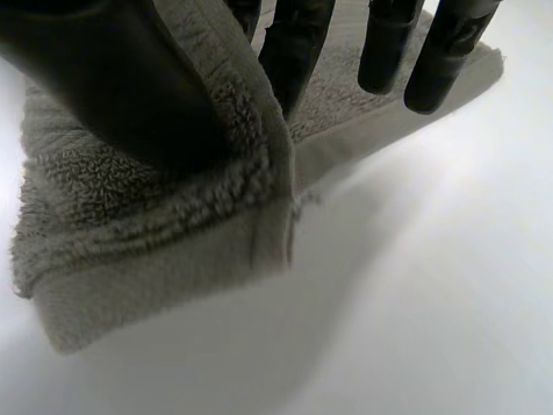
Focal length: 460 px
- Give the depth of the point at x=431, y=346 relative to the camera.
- Estimated at 8.3 inches.
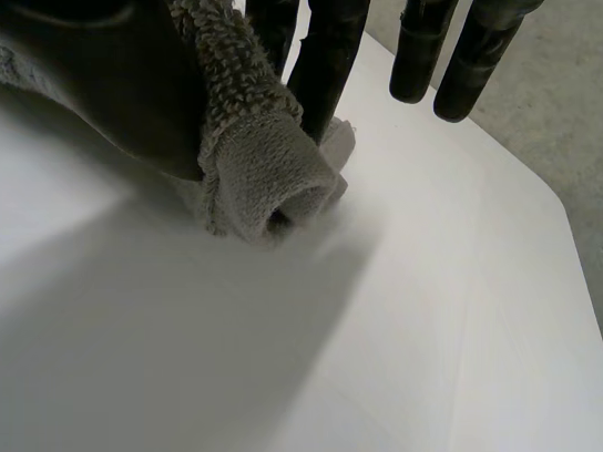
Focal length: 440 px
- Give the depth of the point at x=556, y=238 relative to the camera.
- Estimated at 19.2 inches.
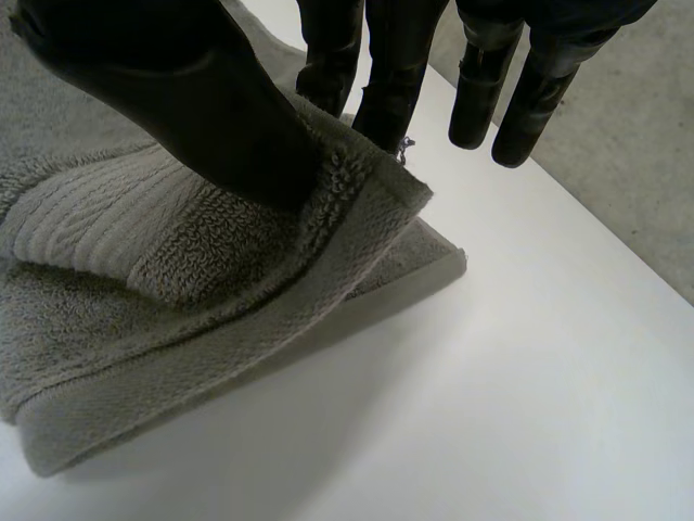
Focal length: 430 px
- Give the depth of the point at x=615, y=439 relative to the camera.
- Estimated at 12.1 inches.
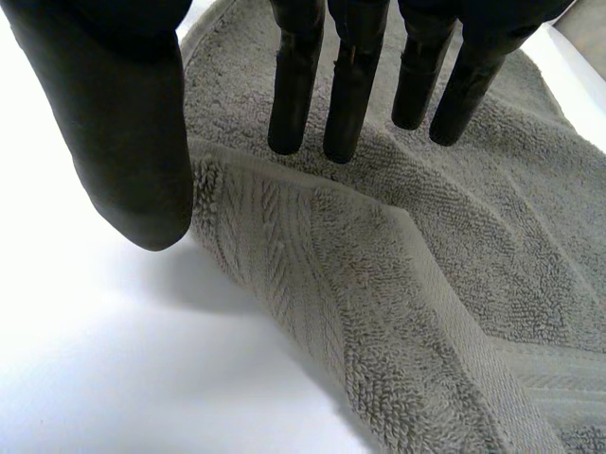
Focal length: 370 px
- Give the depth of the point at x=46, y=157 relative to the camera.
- Estimated at 6.6 inches.
